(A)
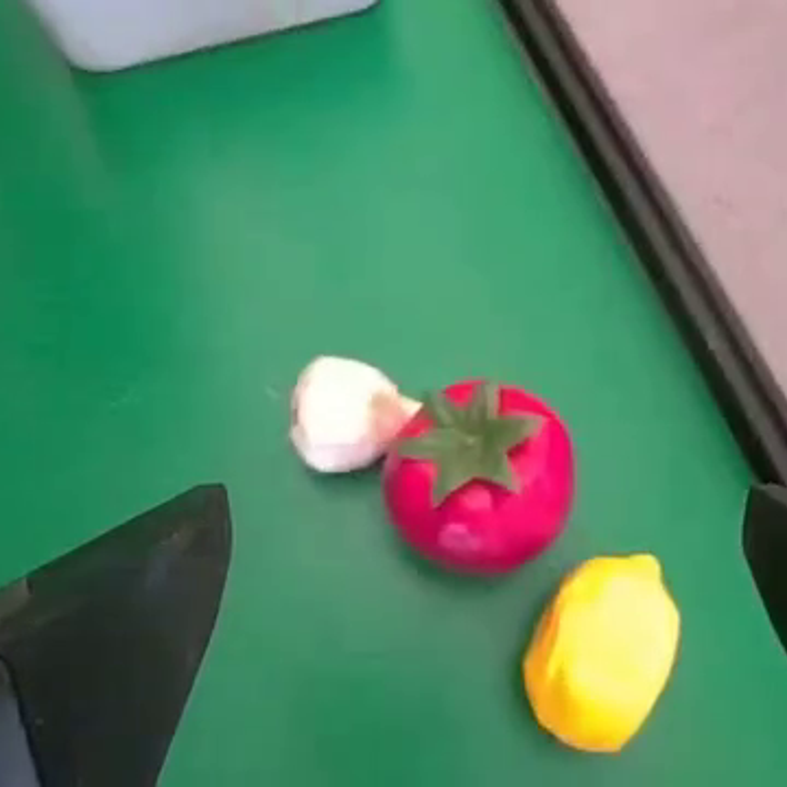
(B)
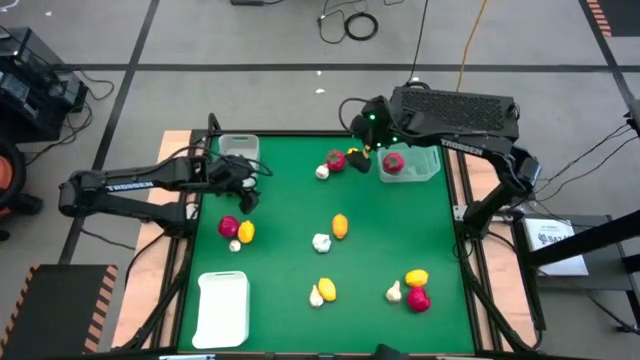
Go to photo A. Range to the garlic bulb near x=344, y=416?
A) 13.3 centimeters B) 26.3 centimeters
B)
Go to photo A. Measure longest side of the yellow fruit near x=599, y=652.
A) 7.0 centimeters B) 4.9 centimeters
A)
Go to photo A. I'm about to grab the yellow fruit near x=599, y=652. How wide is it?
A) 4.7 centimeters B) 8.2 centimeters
A)
